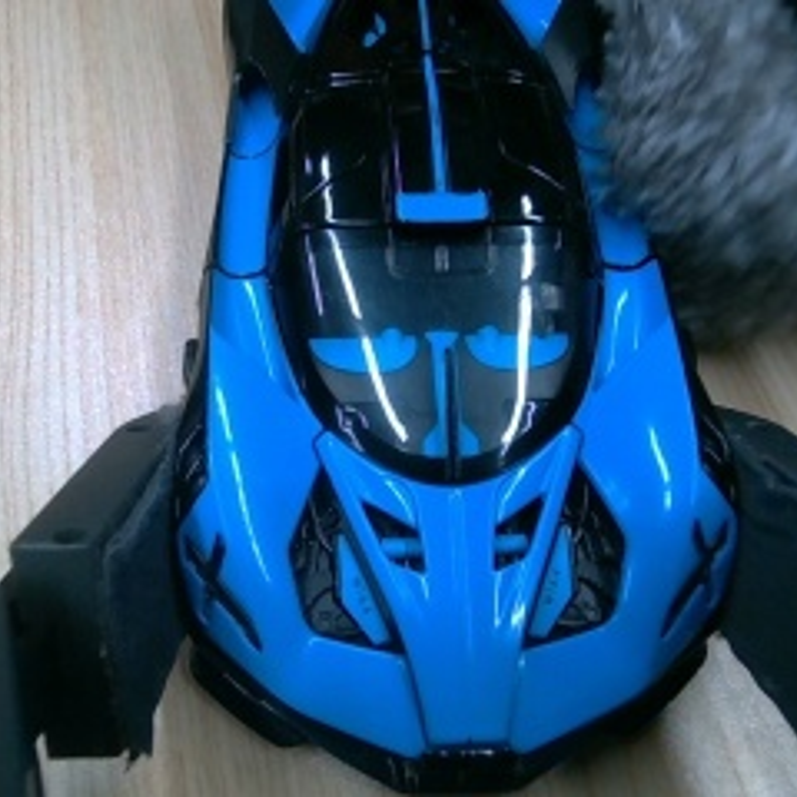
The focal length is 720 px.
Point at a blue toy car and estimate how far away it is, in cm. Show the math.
Pixel: (453, 479)
Endpoints: (190, 395), (702, 395)
Size in the image = 702 - 190 = 512 px
Real size ≈ 5.6 cm
Distance from the camera = focal length · real size / size in the image = 720 · 5.6 / 512 = 7.9 cm
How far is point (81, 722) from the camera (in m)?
0.065
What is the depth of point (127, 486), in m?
0.072
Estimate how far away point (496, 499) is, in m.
0.073
